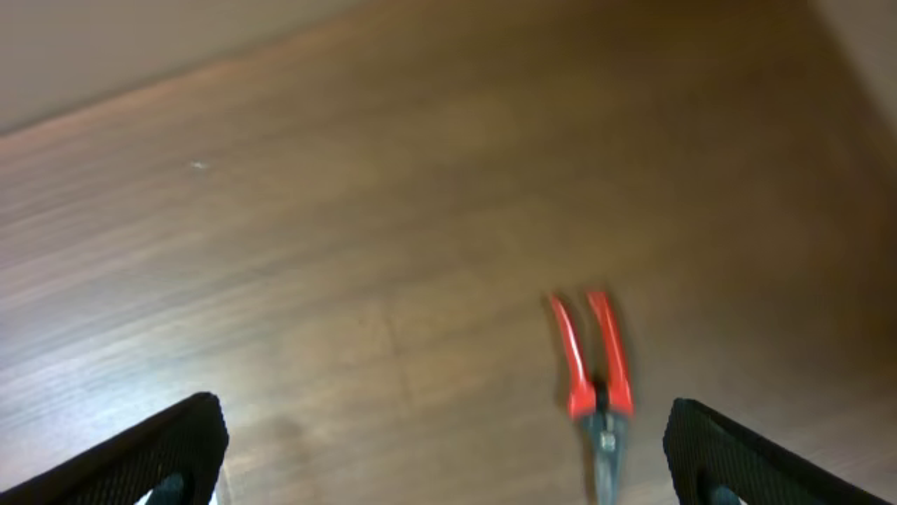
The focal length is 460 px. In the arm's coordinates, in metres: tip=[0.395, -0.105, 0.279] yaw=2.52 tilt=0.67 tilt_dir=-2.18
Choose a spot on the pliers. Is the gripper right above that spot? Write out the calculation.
Pliers: at (599, 406)
Where the gripper would land: (451, 376)
Offset right in the image ≈ 0.120 m
Offset up in the image ≈ -0.023 m
Image right, in the arm's axes = (cos(yaw), sin(yaw)) = (cos(2.52), sin(2.52)) = (-0.813, 0.582)
Image up, in the arm's axes = (-sin(yaw), cos(yaw)) = (-0.582, -0.813)
Move = offset right × image right + offset up × image up = 0.120 × (-0.813, 0.582) + (-0.023) × (-0.582, -0.813) = (-0.084, 0.089) m
New position = tip + move = (0.395, -0.105) + (-0.084, 0.089) = (0.311, -0.016) m
Distance to move = √((-0.084)² + 0.089²) = 0.122 m
Lined up (within 0.02 m)? 0.122 ≥ 0.02, so no
